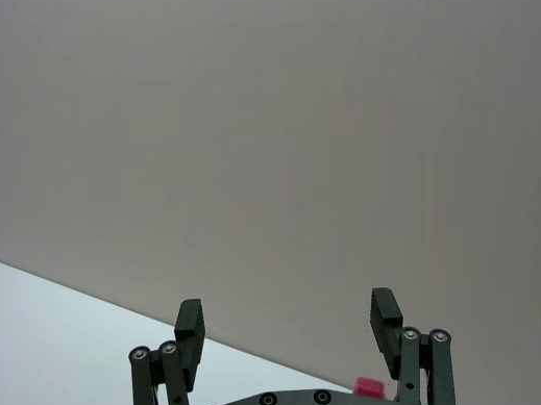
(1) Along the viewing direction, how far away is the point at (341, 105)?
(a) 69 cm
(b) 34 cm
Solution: (b)
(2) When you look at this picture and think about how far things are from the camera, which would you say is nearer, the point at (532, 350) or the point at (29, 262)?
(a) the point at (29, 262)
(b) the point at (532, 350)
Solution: (b)
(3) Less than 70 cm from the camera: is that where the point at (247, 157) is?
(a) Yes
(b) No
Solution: (a)
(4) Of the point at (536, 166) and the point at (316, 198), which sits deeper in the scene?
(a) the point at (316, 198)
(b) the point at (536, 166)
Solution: (a)
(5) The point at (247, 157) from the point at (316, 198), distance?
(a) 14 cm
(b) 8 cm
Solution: (b)
